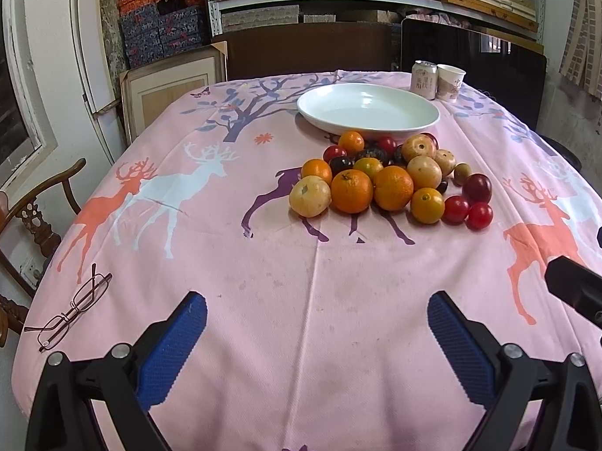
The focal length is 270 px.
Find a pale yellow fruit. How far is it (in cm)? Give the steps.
Position in the image: (309, 198)
Edge pixels: (295, 211), (325, 182)
Size in the image = √((325 - 295)² + (211 - 182)²) = 42 px
Actual size ≈ 4.3 cm
Depth = focal length × actual size / size in the image = 270 × 4.3 / 42 = 27.6 cm
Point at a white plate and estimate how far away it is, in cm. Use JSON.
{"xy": [368, 109], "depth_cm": 49.0}
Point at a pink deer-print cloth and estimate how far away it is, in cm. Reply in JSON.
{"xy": [316, 374], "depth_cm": 16.4}
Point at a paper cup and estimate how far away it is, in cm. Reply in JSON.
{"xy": [450, 78], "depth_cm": 51.5}
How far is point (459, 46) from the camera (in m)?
1.006
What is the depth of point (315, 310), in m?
0.203
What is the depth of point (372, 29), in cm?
106.4
